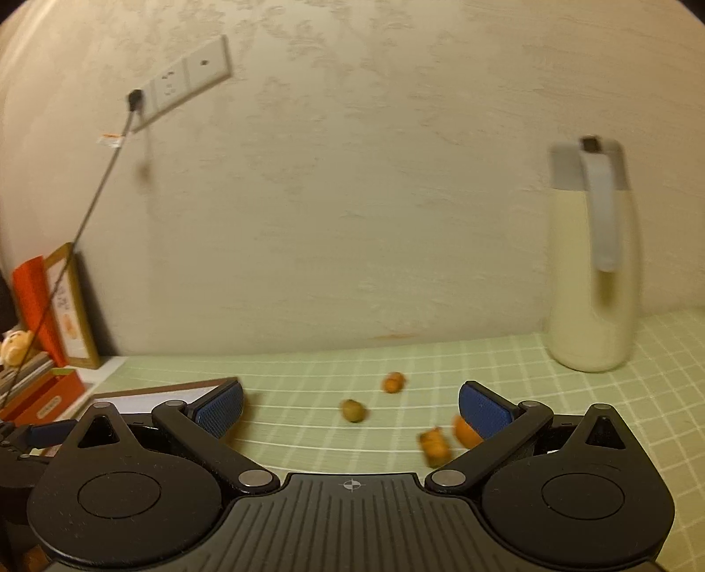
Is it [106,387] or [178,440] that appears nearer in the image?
[178,440]

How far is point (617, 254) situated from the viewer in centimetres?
22.1

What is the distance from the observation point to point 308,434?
13.97 inches

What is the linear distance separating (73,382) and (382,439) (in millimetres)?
692

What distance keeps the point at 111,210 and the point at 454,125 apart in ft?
2.292

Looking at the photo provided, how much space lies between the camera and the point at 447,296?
1.550 ft

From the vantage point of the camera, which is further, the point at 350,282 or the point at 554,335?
the point at 350,282

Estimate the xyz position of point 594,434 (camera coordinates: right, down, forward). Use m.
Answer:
(0.067, 0.036, 0.067)

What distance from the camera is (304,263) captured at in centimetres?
51.0

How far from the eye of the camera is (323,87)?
15.58 inches

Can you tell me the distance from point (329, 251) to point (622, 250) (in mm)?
394

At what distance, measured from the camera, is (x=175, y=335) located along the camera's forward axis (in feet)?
2.126

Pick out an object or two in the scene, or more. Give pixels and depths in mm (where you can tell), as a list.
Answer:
- green fruit (353, 410): 352 mm
- orange (465, 431)

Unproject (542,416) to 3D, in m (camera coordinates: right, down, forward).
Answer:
(0.054, 0.032, 0.078)

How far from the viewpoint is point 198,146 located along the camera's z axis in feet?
1.552

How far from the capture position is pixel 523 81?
32.3 cm

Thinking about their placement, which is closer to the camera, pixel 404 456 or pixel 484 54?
pixel 404 456

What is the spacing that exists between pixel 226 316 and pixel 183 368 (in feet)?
0.446
